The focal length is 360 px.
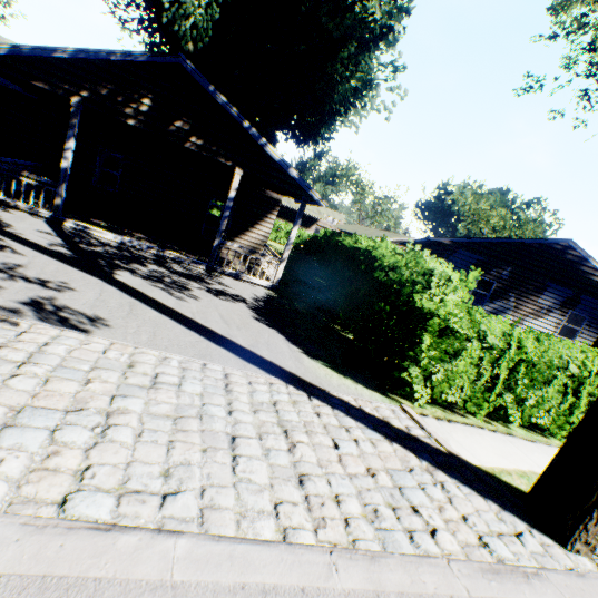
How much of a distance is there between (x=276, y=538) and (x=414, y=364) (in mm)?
4823

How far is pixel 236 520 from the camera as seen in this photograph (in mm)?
3014

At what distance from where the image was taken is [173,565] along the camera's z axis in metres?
2.46

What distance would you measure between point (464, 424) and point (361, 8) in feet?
67.9

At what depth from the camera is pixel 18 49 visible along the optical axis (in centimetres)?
971

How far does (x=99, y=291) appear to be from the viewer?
712 cm

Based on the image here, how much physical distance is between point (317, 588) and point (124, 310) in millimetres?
5656

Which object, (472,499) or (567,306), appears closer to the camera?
(472,499)

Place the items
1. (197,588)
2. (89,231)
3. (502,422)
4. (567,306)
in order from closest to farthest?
(197,588)
(502,422)
(89,231)
(567,306)

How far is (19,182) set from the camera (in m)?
13.7

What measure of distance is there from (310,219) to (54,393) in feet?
158

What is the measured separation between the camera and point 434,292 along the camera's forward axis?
25.1 feet

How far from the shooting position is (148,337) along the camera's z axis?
5909 millimetres

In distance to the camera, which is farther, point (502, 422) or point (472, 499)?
point (502, 422)

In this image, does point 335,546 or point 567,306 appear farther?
point 567,306

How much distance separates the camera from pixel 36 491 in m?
2.59

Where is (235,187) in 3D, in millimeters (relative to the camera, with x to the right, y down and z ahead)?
(-2184, -3773, 12390)

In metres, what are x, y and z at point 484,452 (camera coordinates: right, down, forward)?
(3.27, 2.72, 6.19)

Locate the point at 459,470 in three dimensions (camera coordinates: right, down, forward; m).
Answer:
(2.43, 2.61, 5.31)

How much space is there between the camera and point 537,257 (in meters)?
19.4

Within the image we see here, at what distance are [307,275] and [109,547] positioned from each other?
65.7 feet

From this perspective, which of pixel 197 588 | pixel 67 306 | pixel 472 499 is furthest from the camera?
pixel 67 306

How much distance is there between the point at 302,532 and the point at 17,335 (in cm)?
428
